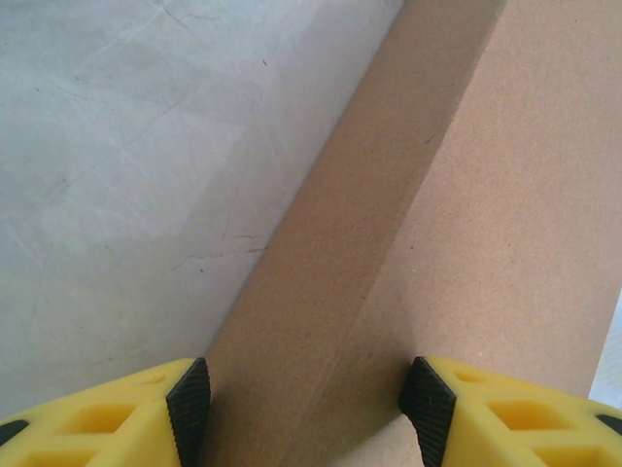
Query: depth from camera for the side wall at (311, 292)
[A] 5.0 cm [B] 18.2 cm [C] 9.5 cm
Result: [C]
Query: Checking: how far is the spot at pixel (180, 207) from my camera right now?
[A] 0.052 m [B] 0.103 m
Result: [B]
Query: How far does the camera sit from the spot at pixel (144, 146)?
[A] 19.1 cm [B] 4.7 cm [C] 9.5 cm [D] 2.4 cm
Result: [C]
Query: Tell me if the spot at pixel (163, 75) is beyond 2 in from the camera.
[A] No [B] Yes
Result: [B]
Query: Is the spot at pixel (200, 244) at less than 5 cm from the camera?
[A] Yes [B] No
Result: [B]
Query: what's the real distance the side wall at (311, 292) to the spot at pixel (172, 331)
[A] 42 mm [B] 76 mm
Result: [A]
